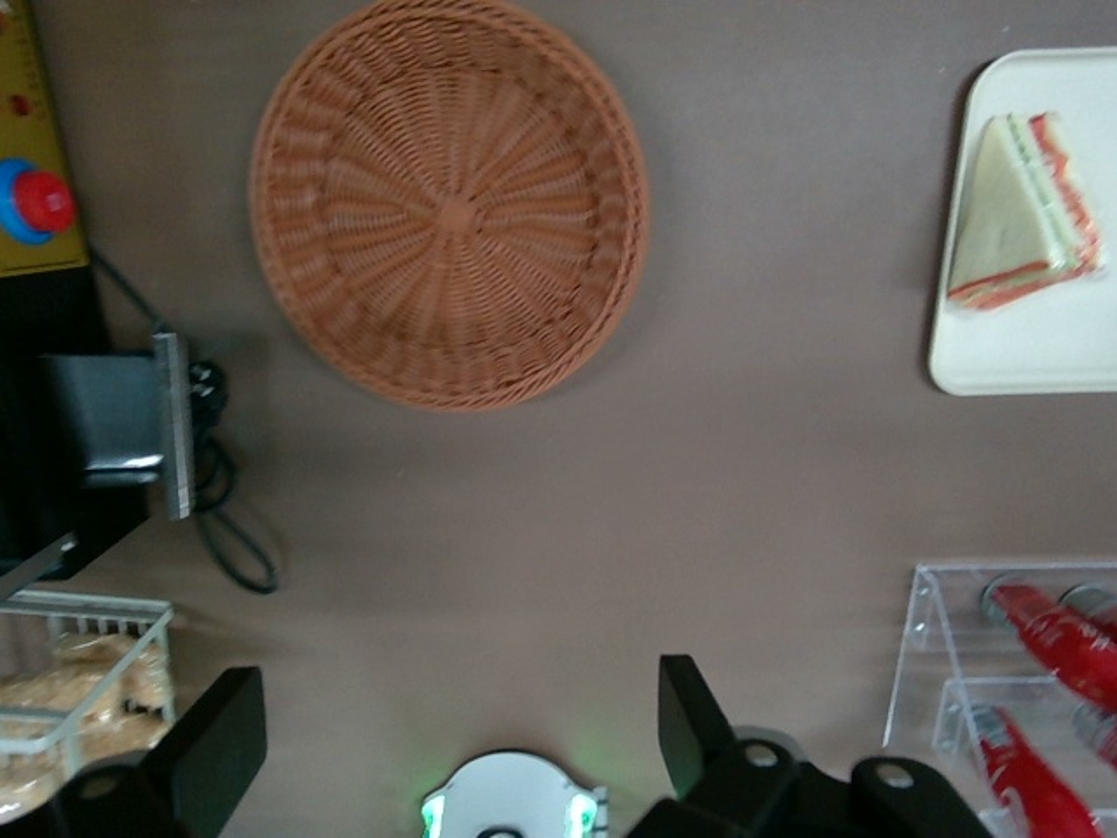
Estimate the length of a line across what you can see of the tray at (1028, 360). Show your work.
Actual size ≈ 27.3 cm
Edge pixels: (1021, 51), (1021, 393)
Size in pixels = 393 − 51 = 342 px
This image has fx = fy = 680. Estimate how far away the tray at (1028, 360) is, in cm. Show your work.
Depth = focal length × actual size ÷ size in pixels = 680 × 27.3 ÷ 342 = 54.3 cm
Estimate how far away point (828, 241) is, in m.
0.55
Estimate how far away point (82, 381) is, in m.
0.51
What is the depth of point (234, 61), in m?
0.51
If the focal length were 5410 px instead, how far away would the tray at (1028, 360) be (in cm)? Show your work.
Depth = focal length × actual size ÷ size in pixels = 5410 × 27.3 ÷ 342 = 431.9 cm
